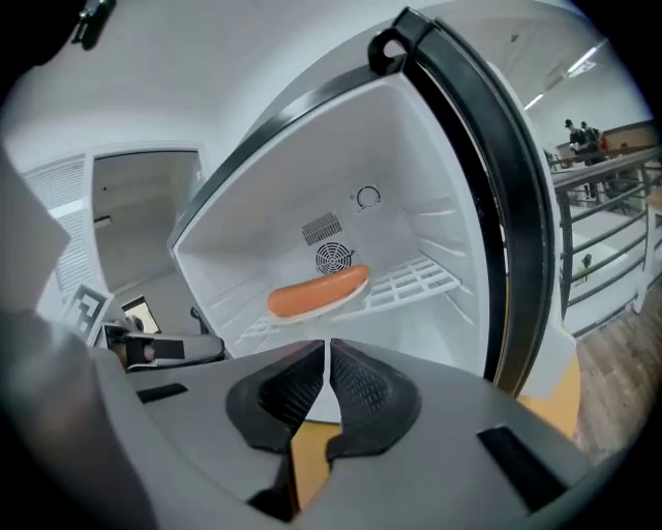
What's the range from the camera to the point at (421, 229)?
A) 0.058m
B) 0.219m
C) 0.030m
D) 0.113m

B

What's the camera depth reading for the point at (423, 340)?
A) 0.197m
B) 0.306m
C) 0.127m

B

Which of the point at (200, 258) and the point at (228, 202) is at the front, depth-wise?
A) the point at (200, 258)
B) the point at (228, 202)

B

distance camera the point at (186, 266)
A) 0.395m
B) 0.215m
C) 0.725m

B

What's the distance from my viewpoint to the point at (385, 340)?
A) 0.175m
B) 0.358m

B

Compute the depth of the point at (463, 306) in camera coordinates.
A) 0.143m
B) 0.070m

A

